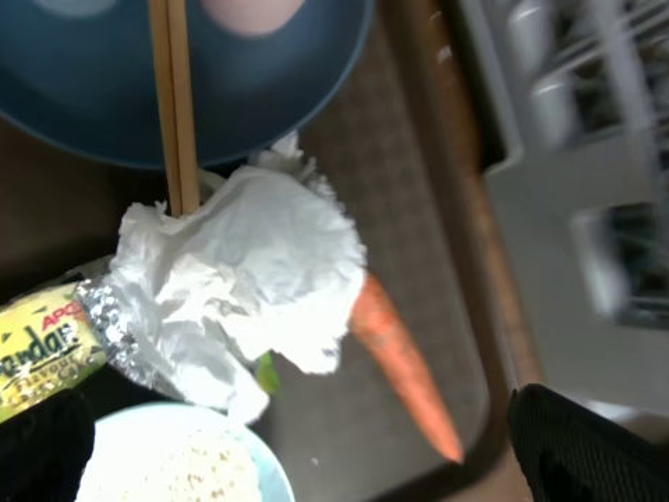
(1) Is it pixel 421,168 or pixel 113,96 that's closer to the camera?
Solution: pixel 113,96
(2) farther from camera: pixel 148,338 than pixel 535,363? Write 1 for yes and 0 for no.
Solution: 0
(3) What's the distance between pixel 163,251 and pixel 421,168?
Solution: 16.5 cm
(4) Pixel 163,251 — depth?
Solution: 18.6 cm
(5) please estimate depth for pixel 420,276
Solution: 27.9 cm
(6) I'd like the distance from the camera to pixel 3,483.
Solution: 6.4 cm
